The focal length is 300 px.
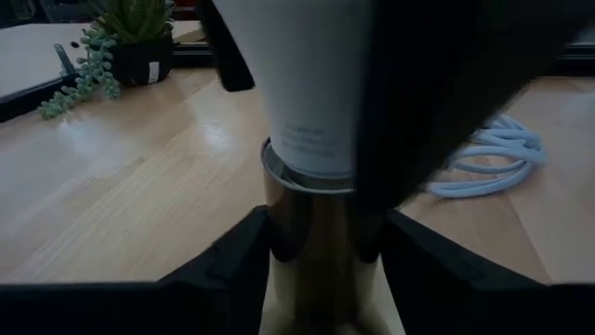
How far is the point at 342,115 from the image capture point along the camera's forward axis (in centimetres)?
6.2

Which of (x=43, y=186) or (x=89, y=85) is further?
(x=89, y=85)

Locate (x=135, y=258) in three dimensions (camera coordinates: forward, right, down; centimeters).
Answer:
(15.3, -8.4, 4.5)

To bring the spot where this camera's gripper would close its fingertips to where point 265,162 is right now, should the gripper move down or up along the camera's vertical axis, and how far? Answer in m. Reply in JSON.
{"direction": "up", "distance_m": 0.021}

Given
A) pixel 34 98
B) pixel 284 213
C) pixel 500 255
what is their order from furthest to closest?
1. pixel 34 98
2. pixel 500 255
3. pixel 284 213

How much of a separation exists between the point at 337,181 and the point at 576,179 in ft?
0.67

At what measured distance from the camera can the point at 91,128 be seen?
288mm

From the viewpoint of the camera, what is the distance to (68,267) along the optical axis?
150mm

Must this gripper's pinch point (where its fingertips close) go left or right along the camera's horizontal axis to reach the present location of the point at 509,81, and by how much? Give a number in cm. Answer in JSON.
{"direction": "right", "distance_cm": 1.9}

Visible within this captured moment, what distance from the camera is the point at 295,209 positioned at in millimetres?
81

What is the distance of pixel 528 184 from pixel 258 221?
18.5cm

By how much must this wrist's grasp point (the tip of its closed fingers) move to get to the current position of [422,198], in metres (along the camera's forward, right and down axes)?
(0.073, 0.064, -0.002)

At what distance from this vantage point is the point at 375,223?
0.281ft

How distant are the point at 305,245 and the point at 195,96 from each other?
30.9 cm

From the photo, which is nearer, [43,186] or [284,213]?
[284,213]

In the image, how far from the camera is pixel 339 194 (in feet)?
0.24

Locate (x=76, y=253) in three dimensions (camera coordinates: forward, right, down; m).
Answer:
(0.157, -0.118, 0.044)

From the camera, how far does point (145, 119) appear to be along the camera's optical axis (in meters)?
0.30

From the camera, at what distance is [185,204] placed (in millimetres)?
187

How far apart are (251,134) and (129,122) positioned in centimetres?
13.2

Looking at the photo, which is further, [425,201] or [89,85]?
[89,85]

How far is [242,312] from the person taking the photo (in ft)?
0.21

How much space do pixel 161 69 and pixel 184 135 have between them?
7.21 inches

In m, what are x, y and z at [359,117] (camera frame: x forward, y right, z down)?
(0.060, 0.012, -0.011)

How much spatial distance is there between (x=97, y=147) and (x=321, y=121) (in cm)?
26.2

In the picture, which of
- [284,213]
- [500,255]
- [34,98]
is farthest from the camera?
[34,98]

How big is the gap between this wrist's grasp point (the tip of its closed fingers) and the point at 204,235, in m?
0.08
